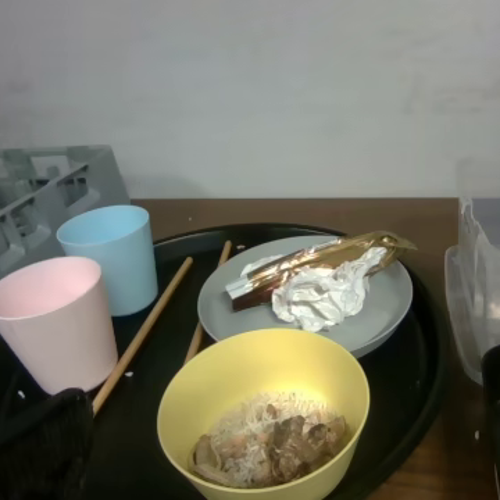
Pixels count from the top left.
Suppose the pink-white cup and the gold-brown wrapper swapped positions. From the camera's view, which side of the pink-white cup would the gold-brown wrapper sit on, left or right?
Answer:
left
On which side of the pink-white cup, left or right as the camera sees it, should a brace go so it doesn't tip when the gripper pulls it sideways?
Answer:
right
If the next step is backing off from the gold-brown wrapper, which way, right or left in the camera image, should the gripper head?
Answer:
right
